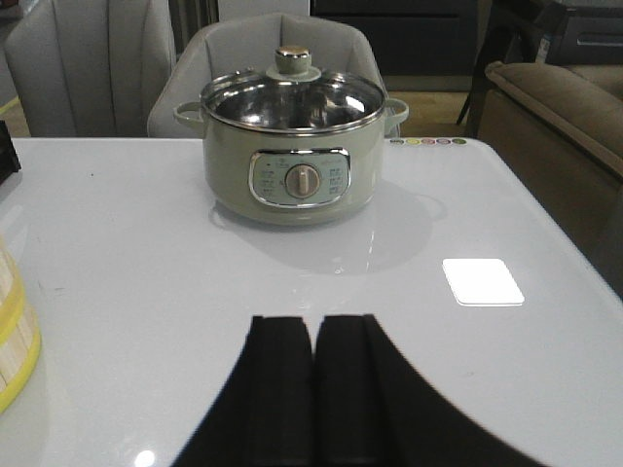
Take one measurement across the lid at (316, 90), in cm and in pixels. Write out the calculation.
True size ≈ 23.6 cm
Edges: (203, 90), (382, 90)
Apparent size = 382 − 203 = 179 px
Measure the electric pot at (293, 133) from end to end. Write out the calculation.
True size ≈ 24.9 cm
Edges: (201, 96), (375, 183)
Apparent size = √((375 − 201)² + (183 − 96)²) = 195 px
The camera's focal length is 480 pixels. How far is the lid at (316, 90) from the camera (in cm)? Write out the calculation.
Depth = focal length × true size / apparent size = 480 × 23.6 / 179 = 63.3 cm
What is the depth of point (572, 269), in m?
0.568
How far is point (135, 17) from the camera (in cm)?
133.7
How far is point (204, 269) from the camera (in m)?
0.552
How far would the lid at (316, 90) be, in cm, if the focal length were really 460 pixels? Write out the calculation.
Depth = focal length × true size / apparent size = 460 × 23.6 / 179 = 60.6 cm
